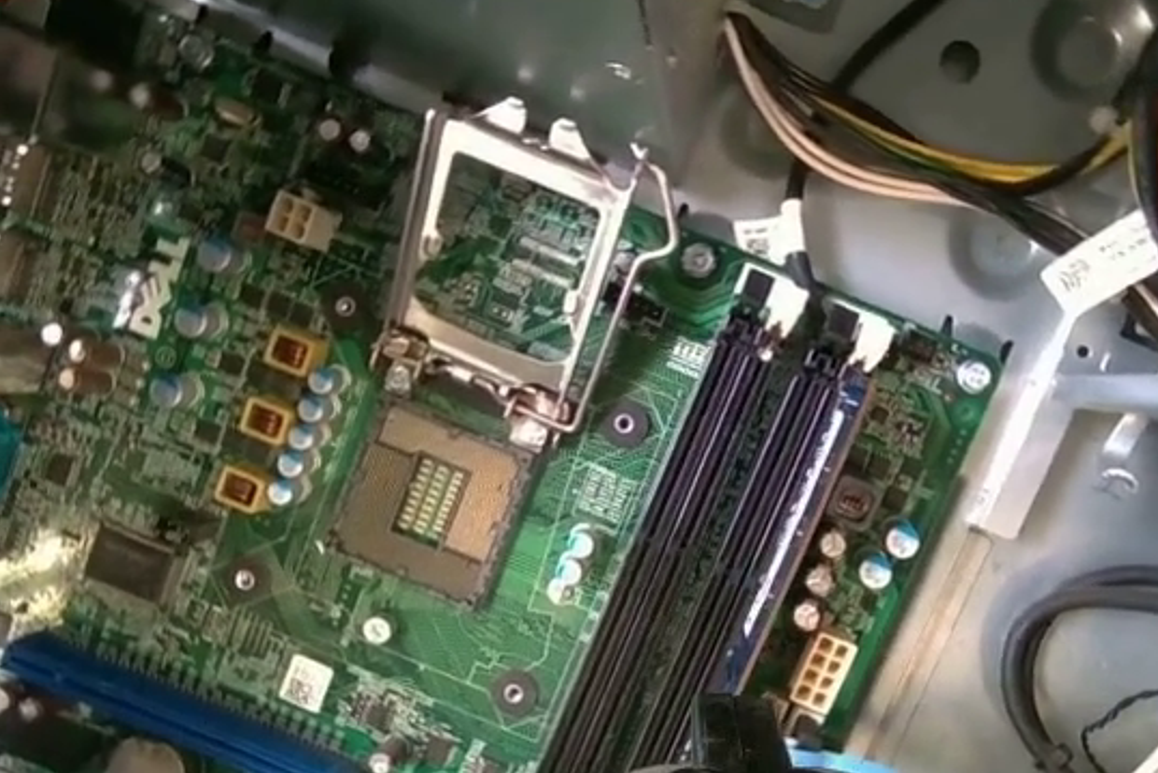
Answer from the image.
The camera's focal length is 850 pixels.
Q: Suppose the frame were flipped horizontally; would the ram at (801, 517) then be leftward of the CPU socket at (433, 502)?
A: Yes
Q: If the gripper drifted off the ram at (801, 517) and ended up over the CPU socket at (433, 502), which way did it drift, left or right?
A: Left
